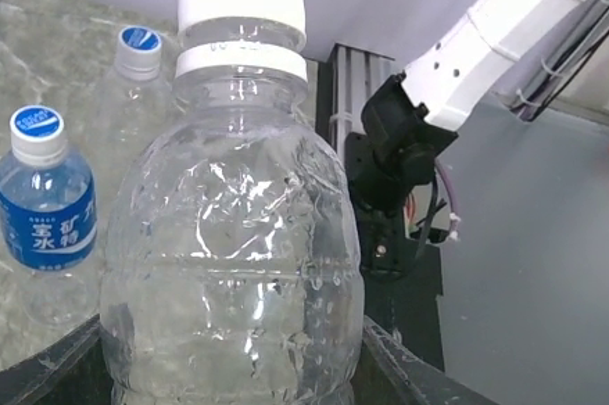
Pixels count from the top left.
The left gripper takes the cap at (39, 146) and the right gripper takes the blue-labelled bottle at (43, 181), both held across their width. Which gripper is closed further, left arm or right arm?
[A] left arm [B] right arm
[A] left arm
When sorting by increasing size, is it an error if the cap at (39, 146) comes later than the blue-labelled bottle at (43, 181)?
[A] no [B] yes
[B] yes
